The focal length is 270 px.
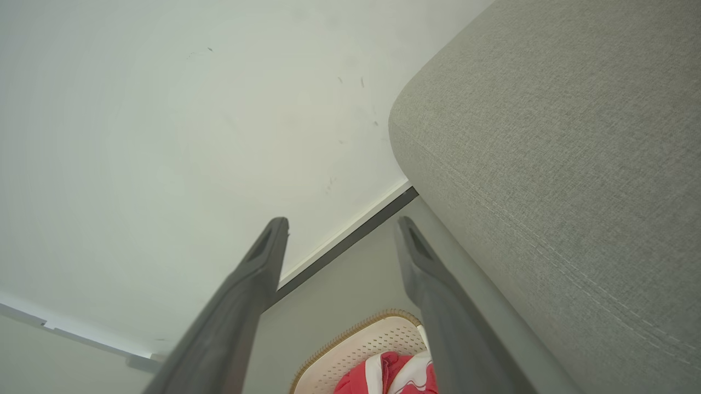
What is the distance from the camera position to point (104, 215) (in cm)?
63.9

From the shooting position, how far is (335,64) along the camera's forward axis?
541 millimetres

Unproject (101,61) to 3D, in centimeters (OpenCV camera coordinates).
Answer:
(-46.0, -29.6, 46.6)

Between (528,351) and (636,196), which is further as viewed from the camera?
(528,351)

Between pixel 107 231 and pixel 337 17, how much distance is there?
2.449 feet

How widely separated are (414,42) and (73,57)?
65.0 centimetres

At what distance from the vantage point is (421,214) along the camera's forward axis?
2.327ft

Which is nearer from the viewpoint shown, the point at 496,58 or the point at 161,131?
the point at 496,58

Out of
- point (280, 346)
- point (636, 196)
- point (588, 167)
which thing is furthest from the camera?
point (280, 346)

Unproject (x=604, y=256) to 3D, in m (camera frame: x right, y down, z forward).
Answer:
(0.156, 0.023, 0.156)

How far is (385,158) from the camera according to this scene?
2.230ft

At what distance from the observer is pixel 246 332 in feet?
0.242

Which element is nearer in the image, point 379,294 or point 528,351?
point 528,351

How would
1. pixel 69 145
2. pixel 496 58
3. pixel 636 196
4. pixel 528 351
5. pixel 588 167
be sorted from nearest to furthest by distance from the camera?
pixel 636 196 → pixel 588 167 → pixel 496 58 → pixel 528 351 → pixel 69 145

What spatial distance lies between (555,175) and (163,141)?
68.6 centimetres

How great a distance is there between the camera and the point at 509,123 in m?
0.239

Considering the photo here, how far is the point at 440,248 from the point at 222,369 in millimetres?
603

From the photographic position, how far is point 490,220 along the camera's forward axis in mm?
241

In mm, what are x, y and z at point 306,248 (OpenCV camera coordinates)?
(-130, 86, 805)

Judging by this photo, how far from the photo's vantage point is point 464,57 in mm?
340

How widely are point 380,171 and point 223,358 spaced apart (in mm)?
665

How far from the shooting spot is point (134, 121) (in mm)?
536

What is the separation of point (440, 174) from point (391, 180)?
1.340ft
